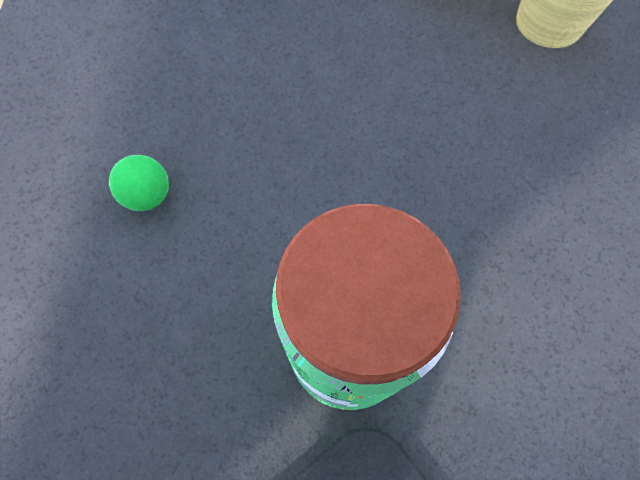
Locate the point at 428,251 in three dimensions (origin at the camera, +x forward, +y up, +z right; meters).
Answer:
(0.184, -0.005, 0.043)

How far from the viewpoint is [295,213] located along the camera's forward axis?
347 millimetres

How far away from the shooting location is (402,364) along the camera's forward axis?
0.550 ft

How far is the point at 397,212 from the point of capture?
0.626ft

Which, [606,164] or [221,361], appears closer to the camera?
[221,361]

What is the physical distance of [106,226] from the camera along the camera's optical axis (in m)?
0.343

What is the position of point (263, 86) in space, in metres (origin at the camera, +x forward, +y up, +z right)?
(0.393, 0.129, -0.047)

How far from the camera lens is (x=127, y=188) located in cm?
31.5

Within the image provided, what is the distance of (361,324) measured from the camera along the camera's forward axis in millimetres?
173

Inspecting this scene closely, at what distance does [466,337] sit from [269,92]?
247 mm

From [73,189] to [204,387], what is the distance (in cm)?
18.3

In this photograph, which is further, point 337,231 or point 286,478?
point 286,478

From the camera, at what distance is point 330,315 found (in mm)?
174

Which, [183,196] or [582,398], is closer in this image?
[582,398]

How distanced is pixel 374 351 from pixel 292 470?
0.502ft

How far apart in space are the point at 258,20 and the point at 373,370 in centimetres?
36.0

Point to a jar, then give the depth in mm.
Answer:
(364,304), 176 mm

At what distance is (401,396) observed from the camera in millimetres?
297
